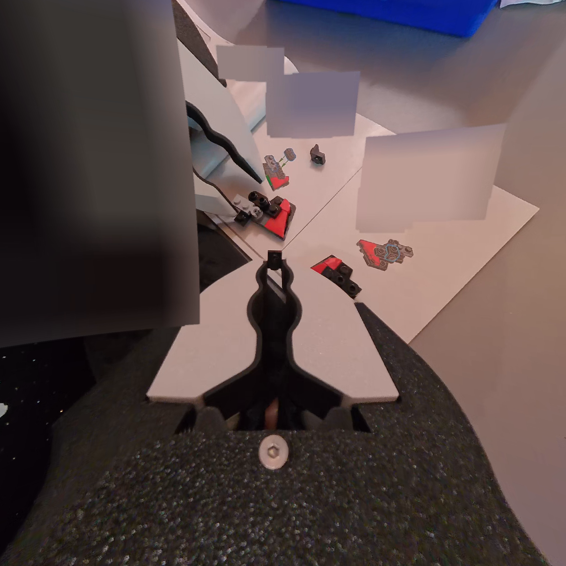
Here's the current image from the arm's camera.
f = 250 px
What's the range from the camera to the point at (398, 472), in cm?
4.8 cm
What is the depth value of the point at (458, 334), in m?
0.134 m
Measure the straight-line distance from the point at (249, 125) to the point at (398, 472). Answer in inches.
8.6 in
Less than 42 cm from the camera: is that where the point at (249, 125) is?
yes
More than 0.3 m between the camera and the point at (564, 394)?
no
